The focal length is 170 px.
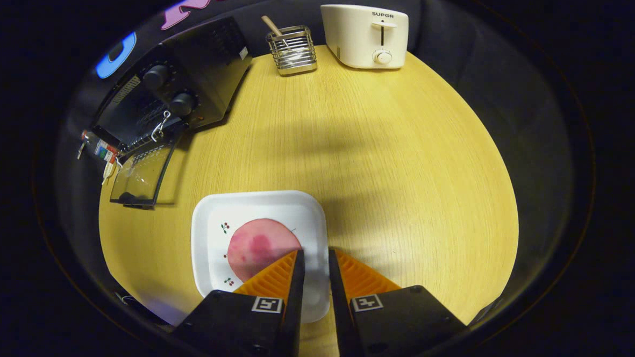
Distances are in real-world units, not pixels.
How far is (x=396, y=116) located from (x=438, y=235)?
18.7 centimetres

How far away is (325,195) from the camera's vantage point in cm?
18.3

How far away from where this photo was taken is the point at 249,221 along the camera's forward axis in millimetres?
176

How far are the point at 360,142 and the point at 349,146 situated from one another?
0.015 meters

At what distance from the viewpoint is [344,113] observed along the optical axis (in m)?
0.222

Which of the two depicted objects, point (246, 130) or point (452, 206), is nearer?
point (452, 206)

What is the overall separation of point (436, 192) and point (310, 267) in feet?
0.556

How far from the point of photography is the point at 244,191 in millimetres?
194

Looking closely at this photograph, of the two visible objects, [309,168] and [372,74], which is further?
[372,74]

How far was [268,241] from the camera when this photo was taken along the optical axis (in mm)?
164

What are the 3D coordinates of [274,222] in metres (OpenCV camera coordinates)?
(-0.045, 0.053, 0.172)

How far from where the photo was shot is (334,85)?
0.823 ft

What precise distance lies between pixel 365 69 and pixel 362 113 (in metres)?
0.153

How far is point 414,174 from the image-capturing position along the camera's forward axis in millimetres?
180

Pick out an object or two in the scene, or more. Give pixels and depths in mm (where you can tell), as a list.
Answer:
- cream pop-up toaster (365, 35)
- white square plate (212, 231): 176 mm
- black toaster oven (183, 81)
- light wood table (398, 167): 185 mm
- wire utensil holder (292, 51)

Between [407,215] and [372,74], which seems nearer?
[407,215]

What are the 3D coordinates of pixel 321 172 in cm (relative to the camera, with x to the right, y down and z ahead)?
(0.4, -0.7, 19.3)

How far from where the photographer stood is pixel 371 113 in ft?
0.715
